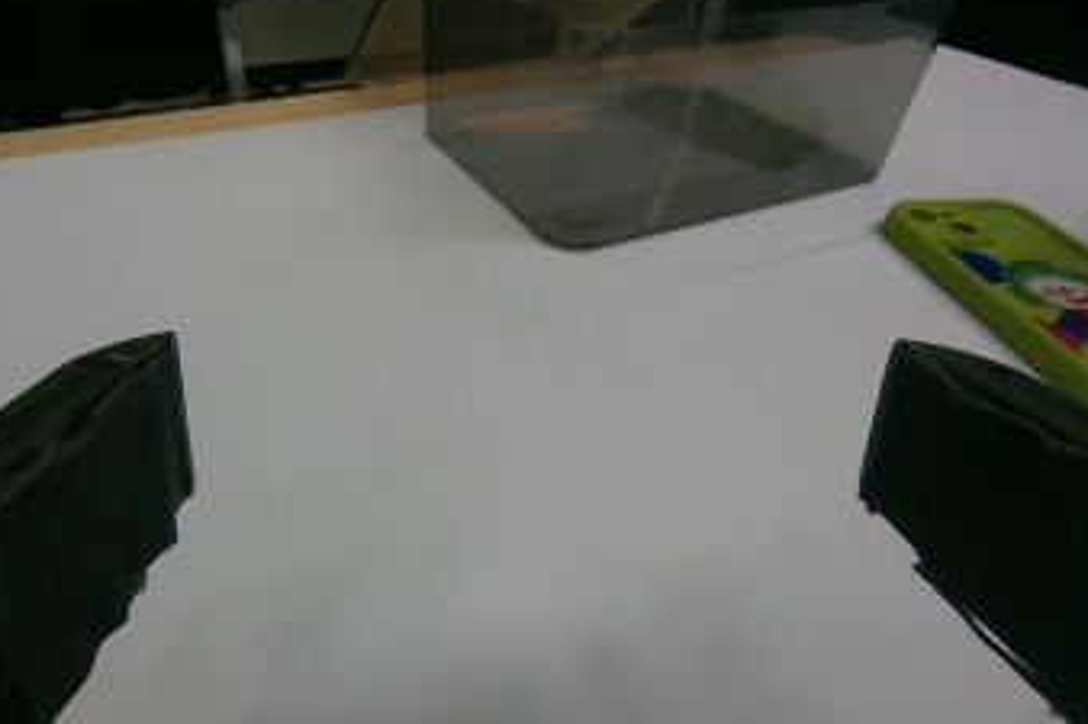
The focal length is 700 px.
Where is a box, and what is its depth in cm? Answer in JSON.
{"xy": [671, 88], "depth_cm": 28.9}
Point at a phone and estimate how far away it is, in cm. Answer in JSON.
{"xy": [1054, 297], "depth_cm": 28.9}
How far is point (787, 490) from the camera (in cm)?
21.8
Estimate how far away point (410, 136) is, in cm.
42.2
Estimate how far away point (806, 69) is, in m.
0.317
